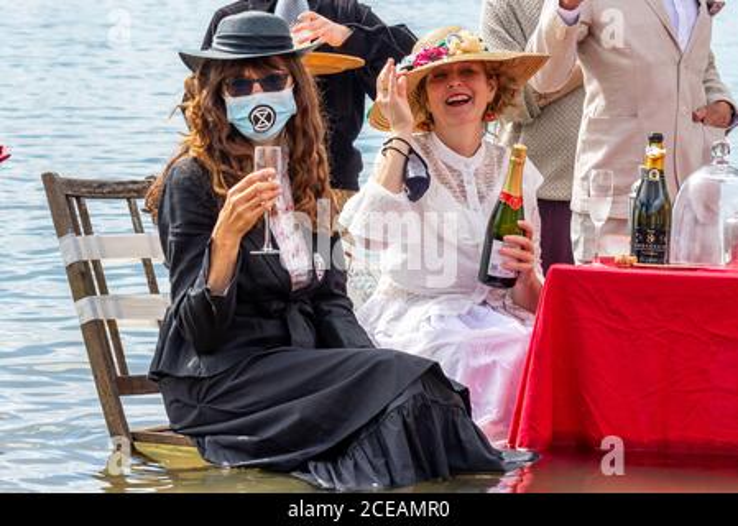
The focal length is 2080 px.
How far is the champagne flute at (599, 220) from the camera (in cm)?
523.8
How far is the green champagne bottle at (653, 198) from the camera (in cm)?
514.5
